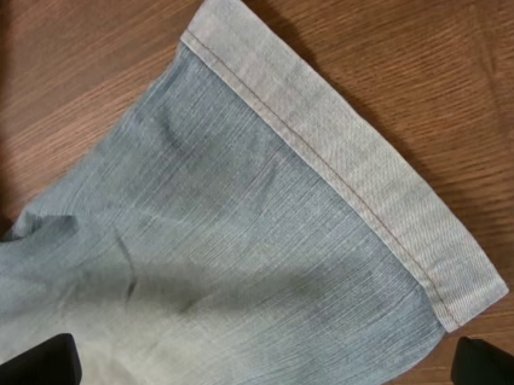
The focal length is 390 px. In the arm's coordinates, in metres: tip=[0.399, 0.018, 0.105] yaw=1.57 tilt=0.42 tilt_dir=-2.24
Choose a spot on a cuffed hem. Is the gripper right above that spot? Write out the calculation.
Cuffed hem: at (231, 39)
Going straight down, the gripper lands at: (349, 242)
Offset right in the picture: about -0.064 m
Offset up in the picture: about 0.103 m
Picture right, in the arm's axes = (cos(yaw), sin(yaw)) = (cos(1.57), sin(1.57)) = (0.001, 1.000)
Picture up, in the arm's axes = (-sin(yaw), cos(yaw)) = (-1.000, 0.001)
Move = offset right * picture right + offset up * picture up = -0.064 * (0.001, 1.000) + 0.103 * (-1.000, 0.001) = (-0.103, -0.064) m
Goal = tip + move = (0.399, 0.018) + (-0.103, -0.064) = (0.296, -0.046) m
Distance to move = sqrt((-0.103)^2 + (-0.064)^2) = 0.121 m
Lined up (within 0.02 m)? 0.121 >= 0.02, so no
